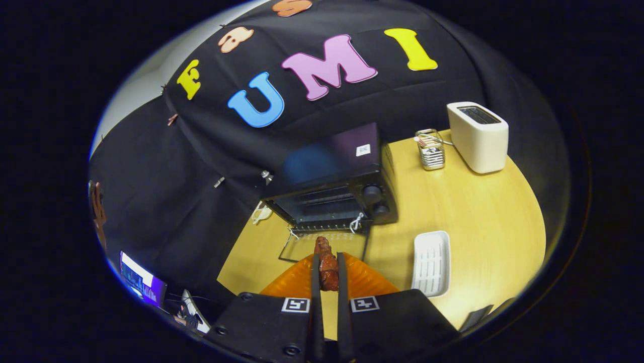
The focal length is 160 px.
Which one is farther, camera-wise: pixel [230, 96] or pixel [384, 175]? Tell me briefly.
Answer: Pixel [230, 96] lies farther out.
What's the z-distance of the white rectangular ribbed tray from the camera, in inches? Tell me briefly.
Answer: Depth: 9.4 inches.
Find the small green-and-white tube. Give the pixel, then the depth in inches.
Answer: I can't find the small green-and-white tube in this picture.
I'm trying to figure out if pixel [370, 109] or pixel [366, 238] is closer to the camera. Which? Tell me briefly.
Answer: I'd say pixel [366, 238].
